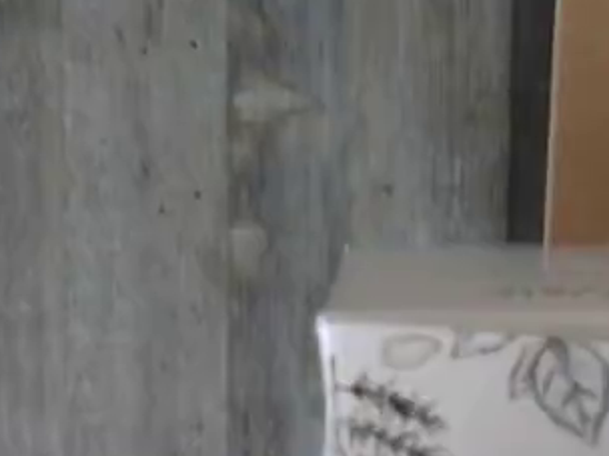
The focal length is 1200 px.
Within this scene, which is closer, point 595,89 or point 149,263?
point 595,89

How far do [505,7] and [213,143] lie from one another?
10.8cm

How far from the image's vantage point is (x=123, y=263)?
40.6 cm

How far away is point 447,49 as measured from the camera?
1.332 ft

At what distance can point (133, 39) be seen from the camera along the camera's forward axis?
399 mm

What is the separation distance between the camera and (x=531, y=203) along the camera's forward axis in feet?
1.345

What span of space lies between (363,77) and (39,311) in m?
0.135

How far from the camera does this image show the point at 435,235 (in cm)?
41.1

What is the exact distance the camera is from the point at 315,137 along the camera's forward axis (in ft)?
1.331

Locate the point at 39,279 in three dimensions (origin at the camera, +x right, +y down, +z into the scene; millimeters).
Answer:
(-89, 17, 404)

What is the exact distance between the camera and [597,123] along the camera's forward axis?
1.106 ft

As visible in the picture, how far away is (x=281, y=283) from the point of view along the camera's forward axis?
0.409 m

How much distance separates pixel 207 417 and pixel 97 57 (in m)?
0.127

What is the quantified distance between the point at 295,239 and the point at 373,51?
6.8cm

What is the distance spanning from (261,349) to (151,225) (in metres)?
0.057

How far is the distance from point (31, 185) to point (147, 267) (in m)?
0.047

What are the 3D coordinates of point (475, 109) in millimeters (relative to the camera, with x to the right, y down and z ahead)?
(58, -40, 408)

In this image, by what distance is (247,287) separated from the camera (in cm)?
40.9

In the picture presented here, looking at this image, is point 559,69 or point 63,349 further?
point 63,349

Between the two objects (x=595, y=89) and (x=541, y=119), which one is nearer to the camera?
(x=595, y=89)

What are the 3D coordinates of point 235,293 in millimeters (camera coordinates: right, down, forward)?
(-24, 22, 409)
